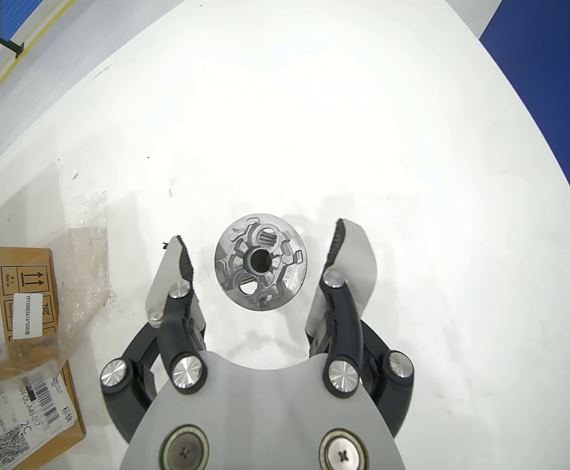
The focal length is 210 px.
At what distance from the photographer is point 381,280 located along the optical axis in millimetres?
155

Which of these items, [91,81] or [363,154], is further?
[91,81]

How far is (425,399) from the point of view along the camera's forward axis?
138mm

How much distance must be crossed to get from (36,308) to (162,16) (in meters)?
0.38

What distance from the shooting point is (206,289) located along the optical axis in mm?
194

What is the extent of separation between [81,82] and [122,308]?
0.31 metres

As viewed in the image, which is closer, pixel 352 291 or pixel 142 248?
pixel 352 291

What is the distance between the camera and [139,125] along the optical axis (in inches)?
9.46

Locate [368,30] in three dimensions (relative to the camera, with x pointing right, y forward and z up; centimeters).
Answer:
(8.7, 17.8, 17.7)

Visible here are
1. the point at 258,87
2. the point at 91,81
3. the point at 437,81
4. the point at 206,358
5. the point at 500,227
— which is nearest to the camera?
the point at 206,358

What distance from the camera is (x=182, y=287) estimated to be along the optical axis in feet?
0.30

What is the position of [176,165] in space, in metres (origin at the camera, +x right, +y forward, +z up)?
(-0.099, 0.220, 0.064)

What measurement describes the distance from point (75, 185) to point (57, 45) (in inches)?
93.30

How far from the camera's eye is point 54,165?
0.908 ft

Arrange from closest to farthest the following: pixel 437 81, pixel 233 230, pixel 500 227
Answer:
pixel 233 230, pixel 500 227, pixel 437 81

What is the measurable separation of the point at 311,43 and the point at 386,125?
11.0cm

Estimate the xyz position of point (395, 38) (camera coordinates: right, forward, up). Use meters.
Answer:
(0.108, 0.171, 0.165)

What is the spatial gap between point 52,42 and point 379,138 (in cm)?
273.7

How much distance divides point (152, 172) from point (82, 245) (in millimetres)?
122

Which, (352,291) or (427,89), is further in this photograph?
(427,89)

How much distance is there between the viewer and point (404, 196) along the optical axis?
157 mm

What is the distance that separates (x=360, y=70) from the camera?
0.18 metres

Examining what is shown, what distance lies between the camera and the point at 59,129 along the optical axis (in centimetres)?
28.3
